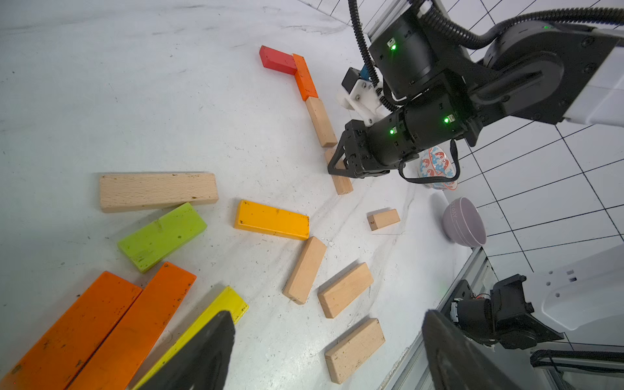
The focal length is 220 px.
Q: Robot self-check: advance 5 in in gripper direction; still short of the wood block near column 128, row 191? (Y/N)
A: N
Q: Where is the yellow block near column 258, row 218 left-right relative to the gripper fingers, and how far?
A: Left 2.9 in
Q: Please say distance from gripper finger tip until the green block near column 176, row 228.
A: 6.8 in
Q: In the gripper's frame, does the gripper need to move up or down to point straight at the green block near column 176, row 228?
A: Down
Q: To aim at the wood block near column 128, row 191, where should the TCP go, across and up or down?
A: Left 6.6 in, then up 0.2 in
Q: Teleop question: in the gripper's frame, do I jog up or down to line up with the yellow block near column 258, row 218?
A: Down
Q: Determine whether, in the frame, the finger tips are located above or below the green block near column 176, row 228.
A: Below
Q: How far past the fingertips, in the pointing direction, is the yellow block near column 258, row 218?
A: 6.0 in
